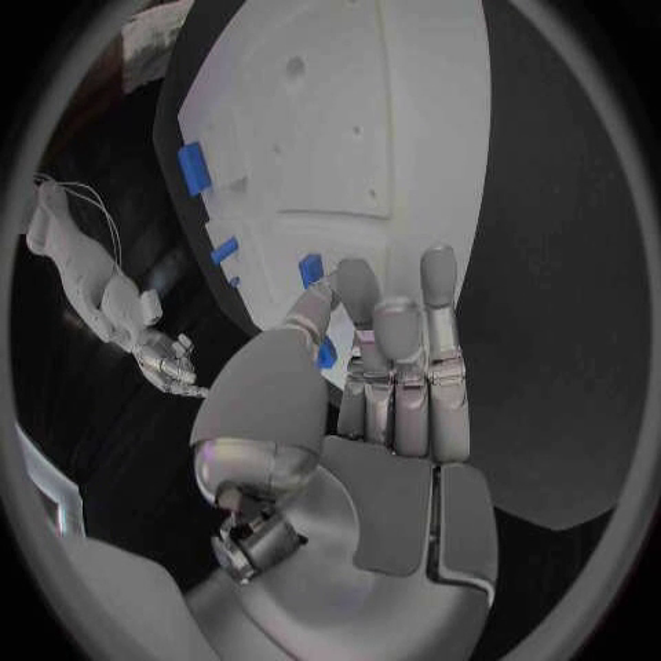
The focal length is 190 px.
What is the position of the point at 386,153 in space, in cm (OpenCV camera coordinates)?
(2.8, -7.7, 8.3)

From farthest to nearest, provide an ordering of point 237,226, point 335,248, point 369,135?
point 237,226 > point 335,248 > point 369,135

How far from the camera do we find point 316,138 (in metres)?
0.096

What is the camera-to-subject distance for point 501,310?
0.312 ft

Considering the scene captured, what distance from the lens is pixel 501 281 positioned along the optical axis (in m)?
0.087

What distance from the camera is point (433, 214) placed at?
0.093 metres

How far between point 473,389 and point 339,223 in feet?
0.539

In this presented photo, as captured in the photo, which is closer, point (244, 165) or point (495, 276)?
point (495, 276)

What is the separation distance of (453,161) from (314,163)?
3.38 inches

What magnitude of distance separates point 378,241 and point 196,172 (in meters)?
0.240

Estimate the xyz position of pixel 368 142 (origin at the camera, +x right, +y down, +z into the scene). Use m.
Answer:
(0.019, -0.083, 0.083)

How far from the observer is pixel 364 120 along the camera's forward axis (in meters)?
0.077

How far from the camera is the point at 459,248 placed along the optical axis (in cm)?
9.4

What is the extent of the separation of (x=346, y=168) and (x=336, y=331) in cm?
13.8

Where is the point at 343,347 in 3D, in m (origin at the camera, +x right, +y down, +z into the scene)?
(0.011, 0.016, 0.225)

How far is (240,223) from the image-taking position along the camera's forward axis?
19.5 cm

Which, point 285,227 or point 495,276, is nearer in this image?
point 495,276

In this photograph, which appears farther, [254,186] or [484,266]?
[254,186]

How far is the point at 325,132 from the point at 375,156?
0.034 m

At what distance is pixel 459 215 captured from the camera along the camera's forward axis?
8.4 cm

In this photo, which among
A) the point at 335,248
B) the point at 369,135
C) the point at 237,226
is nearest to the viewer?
the point at 369,135

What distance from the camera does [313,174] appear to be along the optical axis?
114 mm

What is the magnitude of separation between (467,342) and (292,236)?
0.167 m
